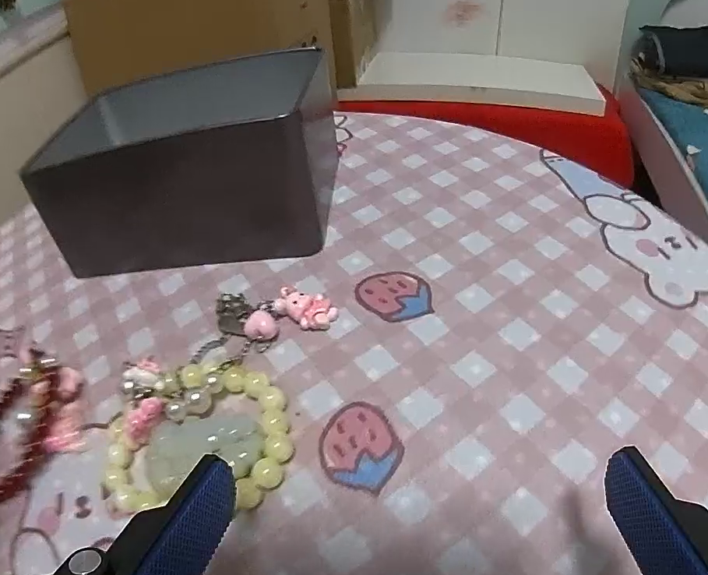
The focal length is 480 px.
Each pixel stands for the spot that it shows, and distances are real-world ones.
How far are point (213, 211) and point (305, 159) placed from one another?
4.7 centimetres

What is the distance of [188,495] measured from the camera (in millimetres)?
92

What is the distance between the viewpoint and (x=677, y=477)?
0.122 metres

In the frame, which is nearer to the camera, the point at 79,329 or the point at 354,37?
the point at 79,329

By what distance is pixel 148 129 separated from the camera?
0.890 feet

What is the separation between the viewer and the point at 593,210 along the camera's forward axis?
22.2 centimetres

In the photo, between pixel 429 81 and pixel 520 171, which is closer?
pixel 520 171

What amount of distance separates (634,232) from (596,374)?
0.310 feet

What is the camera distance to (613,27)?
115.4 cm

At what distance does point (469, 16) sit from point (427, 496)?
1474 mm

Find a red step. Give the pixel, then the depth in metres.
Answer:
(502,116), 1.108 metres

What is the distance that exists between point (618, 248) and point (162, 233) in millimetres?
212

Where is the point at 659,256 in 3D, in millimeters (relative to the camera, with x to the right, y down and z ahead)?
(143, -17, 194)

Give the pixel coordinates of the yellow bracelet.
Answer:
(206, 435)

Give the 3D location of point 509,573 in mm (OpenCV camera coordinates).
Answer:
(42, 80, 113)

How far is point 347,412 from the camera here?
0.522 ft

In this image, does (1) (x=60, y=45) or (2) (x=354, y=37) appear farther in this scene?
(2) (x=354, y=37)

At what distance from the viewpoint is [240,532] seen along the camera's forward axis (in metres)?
0.133

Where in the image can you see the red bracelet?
[27, 428]

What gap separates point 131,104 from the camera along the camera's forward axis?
25.8 cm
